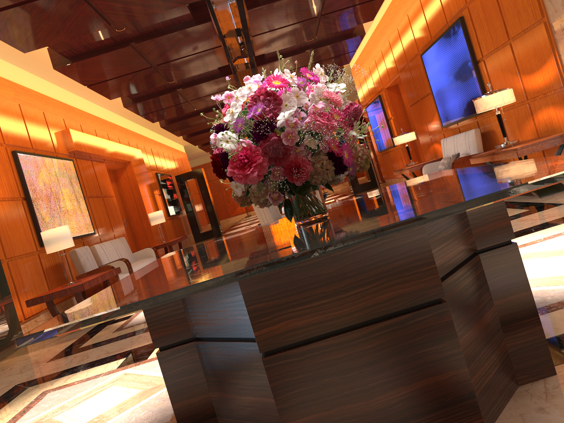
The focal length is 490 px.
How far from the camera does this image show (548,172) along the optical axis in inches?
48.3

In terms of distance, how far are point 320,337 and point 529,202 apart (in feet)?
15.4

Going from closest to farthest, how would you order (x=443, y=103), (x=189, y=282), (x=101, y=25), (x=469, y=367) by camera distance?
(x=189, y=282) → (x=469, y=367) → (x=101, y=25) → (x=443, y=103)

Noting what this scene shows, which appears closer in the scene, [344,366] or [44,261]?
[344,366]

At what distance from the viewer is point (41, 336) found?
1.15 metres

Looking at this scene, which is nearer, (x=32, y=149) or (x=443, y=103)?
(x=32, y=149)

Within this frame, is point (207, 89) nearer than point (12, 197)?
No

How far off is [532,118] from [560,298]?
4.52m

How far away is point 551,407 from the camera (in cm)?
153

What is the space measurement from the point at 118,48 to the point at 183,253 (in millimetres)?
4873

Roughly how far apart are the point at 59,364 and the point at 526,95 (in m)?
6.10

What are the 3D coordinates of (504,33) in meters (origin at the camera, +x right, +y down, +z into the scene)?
(2.86, -2.03, 6.27)

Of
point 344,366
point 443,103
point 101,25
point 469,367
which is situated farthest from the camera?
point 443,103

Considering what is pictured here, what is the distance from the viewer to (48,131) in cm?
851

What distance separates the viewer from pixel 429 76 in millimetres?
9112

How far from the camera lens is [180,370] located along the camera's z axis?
5.57 ft

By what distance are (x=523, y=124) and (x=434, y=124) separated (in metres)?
3.32

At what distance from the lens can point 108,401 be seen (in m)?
2.89

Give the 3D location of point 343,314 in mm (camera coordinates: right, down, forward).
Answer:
(164, 326, 1301)

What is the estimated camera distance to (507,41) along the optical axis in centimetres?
630

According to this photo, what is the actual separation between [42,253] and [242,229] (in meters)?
10.1

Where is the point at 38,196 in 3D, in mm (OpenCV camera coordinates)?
(-3669, 74, 7363)

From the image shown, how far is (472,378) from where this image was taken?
150 cm
